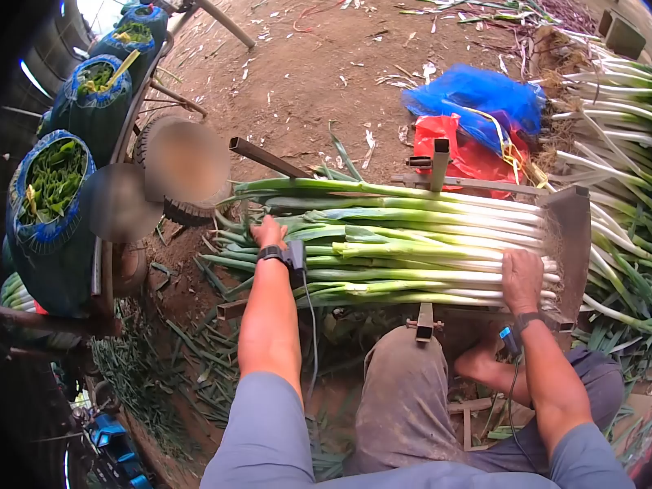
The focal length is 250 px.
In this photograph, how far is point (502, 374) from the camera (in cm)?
40.7

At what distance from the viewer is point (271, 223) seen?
55.0 centimetres

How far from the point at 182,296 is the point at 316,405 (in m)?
0.842

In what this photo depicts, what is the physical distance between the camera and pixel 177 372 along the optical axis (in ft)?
3.590

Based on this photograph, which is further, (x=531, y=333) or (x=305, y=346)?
(x=305, y=346)

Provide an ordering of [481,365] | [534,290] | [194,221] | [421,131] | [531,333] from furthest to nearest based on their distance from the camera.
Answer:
[194,221], [421,131], [481,365], [534,290], [531,333]

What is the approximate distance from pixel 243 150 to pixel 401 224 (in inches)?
15.08

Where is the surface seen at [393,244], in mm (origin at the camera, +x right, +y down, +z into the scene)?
(139, 0, 504)

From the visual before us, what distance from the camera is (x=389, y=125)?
0.769 metres

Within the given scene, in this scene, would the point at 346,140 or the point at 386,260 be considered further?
the point at 346,140

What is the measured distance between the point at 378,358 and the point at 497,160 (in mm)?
642

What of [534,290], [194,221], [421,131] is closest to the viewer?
[534,290]

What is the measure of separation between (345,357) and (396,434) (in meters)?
0.485

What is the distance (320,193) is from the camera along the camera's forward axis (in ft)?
2.111

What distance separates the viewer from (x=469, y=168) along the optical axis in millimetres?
641

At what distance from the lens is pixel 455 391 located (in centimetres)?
61.1

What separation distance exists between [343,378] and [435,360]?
53.6 cm

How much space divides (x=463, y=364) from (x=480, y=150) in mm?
627

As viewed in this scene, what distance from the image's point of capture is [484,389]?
1.889 ft

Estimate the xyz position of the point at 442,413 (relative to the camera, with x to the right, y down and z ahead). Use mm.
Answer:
(185, 281, 312)

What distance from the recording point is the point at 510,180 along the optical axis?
57.2 cm

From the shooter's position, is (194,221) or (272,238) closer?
(272,238)

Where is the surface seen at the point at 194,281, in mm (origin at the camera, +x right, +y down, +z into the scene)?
(-647, 173, 1091)
